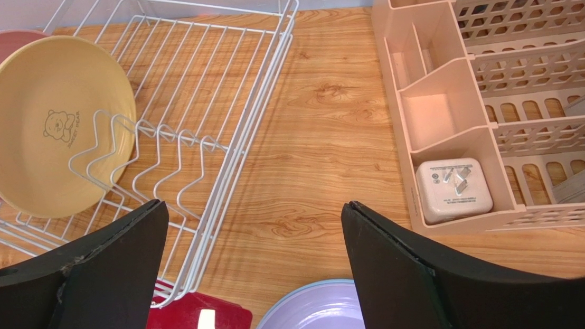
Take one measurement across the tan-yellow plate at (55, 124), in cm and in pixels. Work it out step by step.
True size ≈ 18.6 cm
Opposite edges: (15, 207), (86, 41)
Size in the image = √((86 − 15)² + (207 − 41)²) = 181 px
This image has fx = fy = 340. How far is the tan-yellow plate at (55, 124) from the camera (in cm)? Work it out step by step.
Depth = focal length × true size ÷ size in the image = 340 × 18.6 ÷ 181 = 34.9 cm
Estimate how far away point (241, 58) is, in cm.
51.1
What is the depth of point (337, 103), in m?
0.45
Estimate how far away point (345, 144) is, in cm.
42.9
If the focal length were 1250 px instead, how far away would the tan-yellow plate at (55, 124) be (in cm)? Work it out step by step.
Depth = focal length × true size ÷ size in the image = 1250 × 18.6 ÷ 181 = 128.5 cm
